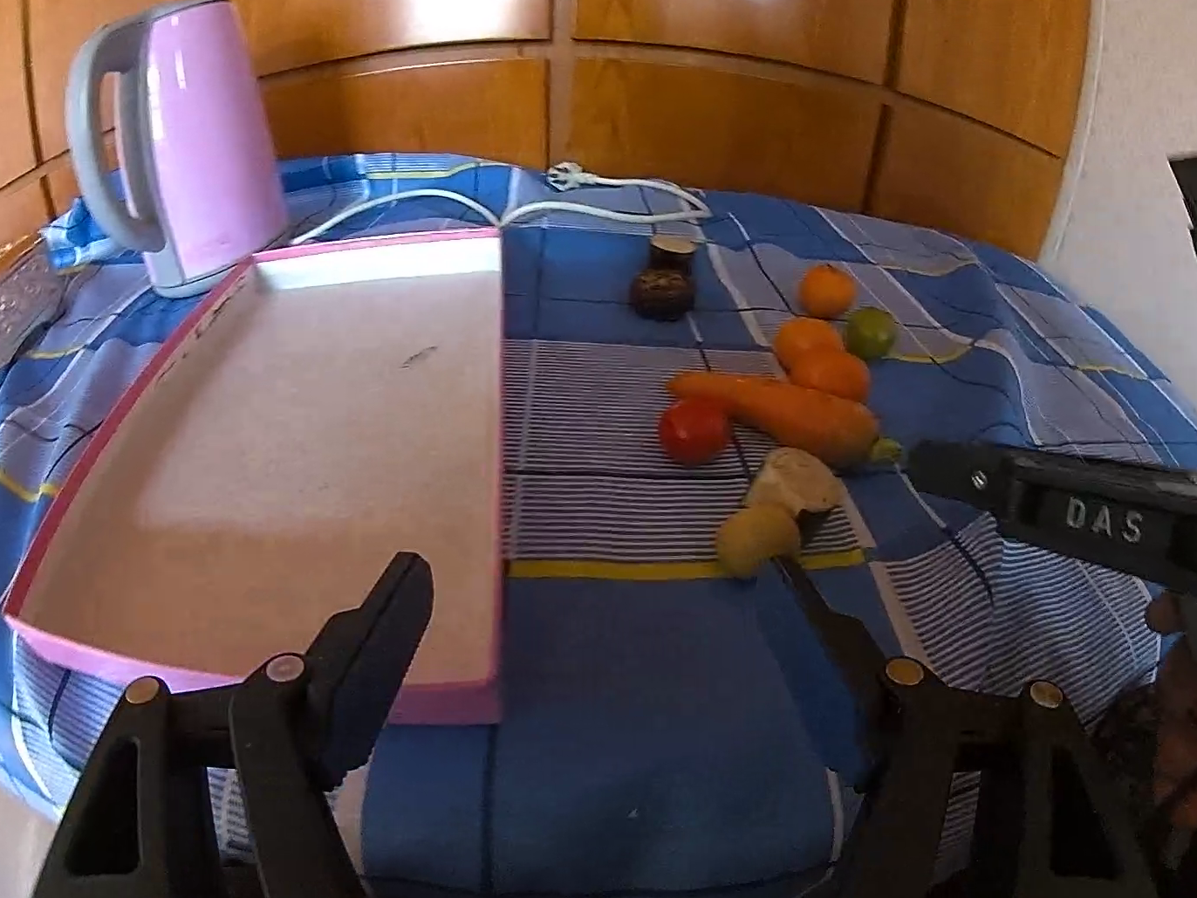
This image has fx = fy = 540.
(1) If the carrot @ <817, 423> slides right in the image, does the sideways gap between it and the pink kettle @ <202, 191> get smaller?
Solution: no
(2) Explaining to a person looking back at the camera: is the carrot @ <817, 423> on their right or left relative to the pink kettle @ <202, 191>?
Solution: left
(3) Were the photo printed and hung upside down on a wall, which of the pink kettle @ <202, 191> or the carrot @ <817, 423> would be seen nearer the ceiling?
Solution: the carrot
